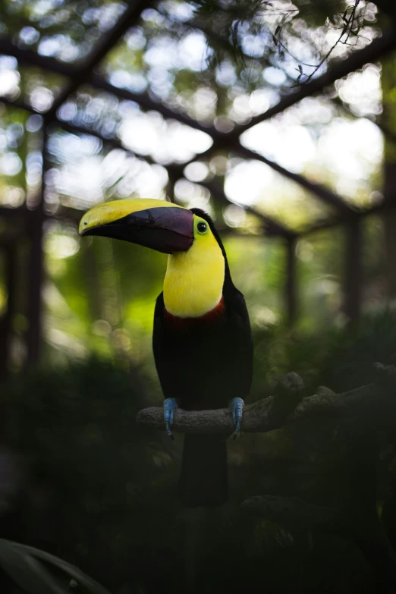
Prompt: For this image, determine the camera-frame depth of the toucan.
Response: 0.95 m

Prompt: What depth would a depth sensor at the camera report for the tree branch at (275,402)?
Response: 0.82 m

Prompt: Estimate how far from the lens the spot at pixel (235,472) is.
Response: 1.14 m

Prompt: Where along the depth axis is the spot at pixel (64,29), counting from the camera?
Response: 1.35 m

